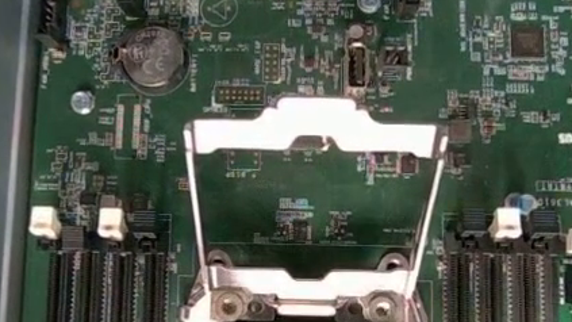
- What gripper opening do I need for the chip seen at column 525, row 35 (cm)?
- Close to 1.1cm.
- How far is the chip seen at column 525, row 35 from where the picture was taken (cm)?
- Maybe 17.5cm.
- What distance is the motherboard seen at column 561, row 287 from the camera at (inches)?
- Close to 6.3in.
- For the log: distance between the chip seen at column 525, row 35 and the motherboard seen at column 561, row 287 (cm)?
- Looks like 8.2cm.
